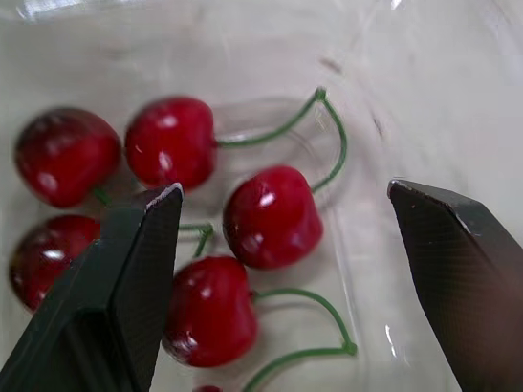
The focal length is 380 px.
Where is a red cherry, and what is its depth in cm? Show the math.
Pixel: (67, 150)
Endpoints: (29, 186), (102, 119)
Span in the image = sqrt((102 - 29)^2 + (186 - 119)^2) = 99 px
Real span: about 3.1 cm
Distance = focal length * real span / span in the image = 380 * 3.1 / 99 = 11.9 cm
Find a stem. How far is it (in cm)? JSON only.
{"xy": [350, 349], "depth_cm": 12.3}
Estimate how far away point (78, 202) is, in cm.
12.3
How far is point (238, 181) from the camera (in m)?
0.137
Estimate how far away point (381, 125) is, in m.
0.137
